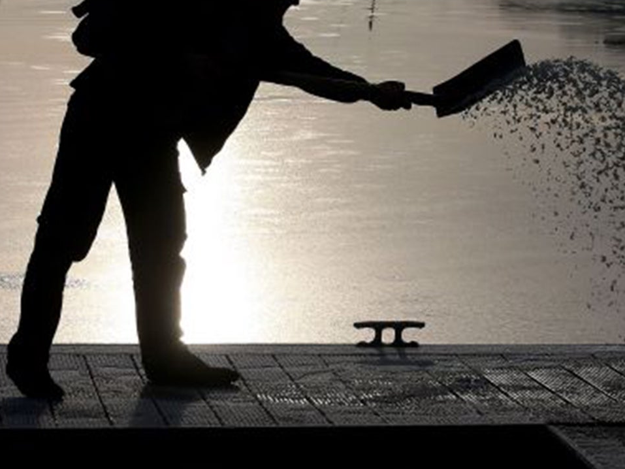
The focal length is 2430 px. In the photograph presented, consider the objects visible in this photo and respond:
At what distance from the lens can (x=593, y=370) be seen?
883 centimetres

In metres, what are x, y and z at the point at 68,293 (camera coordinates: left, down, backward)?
(1.38, 0.33, -13.77)

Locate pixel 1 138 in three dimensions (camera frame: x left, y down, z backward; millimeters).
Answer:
(2668, -821, -20875)

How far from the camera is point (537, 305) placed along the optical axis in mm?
13601

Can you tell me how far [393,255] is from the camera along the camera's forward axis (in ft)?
49.5

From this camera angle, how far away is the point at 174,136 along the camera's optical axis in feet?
26.2

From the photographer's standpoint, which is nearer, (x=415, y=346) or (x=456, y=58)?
(x=415, y=346)

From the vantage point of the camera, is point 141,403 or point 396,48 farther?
point 396,48

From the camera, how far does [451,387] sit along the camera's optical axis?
8493 millimetres

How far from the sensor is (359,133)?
2169cm

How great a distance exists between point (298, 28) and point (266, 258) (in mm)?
18401

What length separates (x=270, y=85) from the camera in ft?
86.5

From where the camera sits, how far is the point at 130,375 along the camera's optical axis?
28.1ft

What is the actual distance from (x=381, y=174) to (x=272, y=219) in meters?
2.51

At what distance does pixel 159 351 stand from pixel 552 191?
33.3ft

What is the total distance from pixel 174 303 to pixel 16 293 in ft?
18.2

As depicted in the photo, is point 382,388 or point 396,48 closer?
point 382,388

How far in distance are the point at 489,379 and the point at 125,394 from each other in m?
1.33

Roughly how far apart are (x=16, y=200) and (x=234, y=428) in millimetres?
9744

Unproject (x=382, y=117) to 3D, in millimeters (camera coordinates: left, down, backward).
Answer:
(-661, -1109, -22976)

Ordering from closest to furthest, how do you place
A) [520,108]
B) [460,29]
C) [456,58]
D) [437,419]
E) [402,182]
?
[437,419], [402,182], [520,108], [456,58], [460,29]

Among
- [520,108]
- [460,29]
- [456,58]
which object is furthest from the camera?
[460,29]

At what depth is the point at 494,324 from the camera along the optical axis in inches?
510
